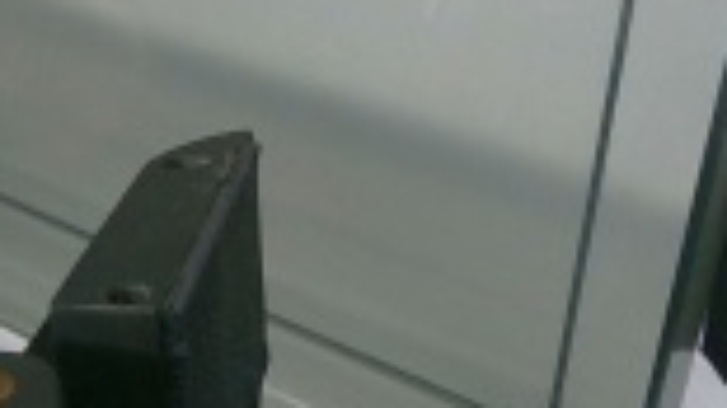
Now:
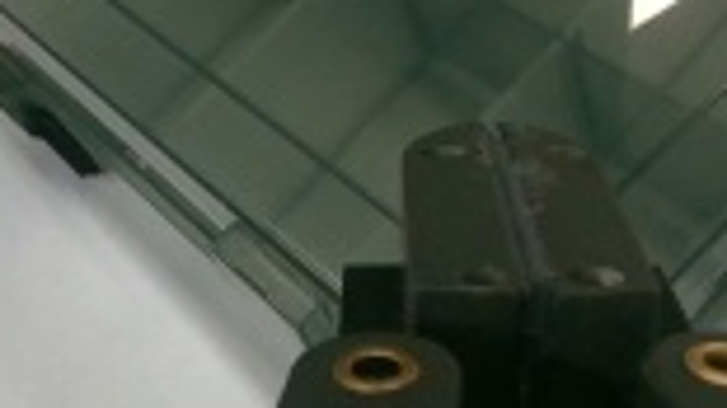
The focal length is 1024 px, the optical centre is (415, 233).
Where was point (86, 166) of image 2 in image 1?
out of view
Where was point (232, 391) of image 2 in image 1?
out of view
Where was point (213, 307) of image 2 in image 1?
out of view
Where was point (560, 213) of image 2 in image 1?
on the gripper
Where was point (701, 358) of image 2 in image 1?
on the gripper
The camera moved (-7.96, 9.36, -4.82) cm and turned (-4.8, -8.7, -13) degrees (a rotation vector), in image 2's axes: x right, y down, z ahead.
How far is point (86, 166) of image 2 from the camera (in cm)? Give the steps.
In image 1: out of view, so can't triangulate
Depth by eye ≈ 23.8 cm
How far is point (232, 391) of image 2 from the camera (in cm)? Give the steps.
In image 1: out of view, so can't triangulate
Depth by eye ≈ 20.7 cm
